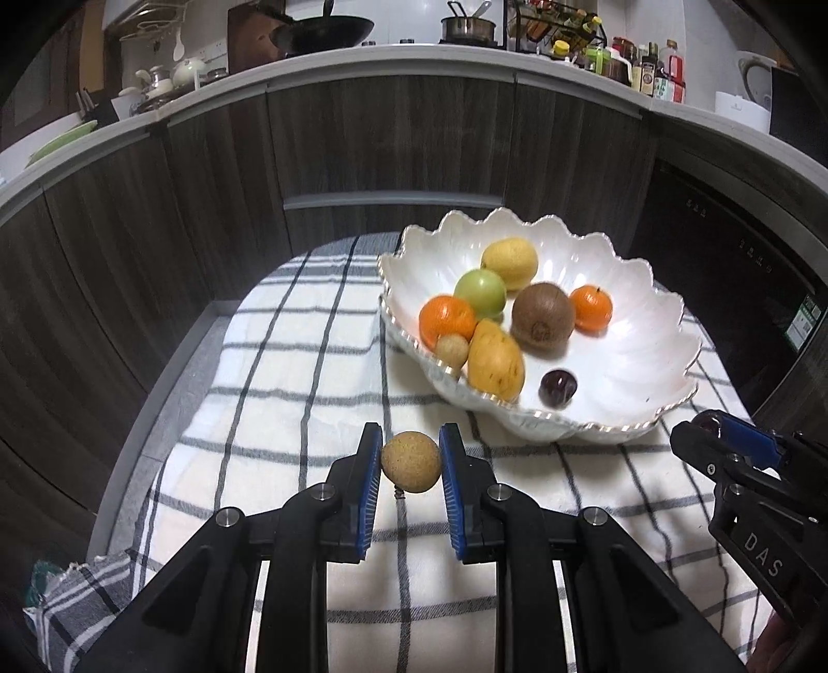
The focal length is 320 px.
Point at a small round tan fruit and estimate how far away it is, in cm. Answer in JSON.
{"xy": [411, 462], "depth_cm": 10.3}
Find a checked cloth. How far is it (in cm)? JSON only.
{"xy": [290, 372], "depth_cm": 25.3}
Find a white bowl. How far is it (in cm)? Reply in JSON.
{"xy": [641, 290], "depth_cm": 26.3}
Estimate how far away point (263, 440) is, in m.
0.207
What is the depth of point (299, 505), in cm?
6.9
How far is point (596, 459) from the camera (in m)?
0.194
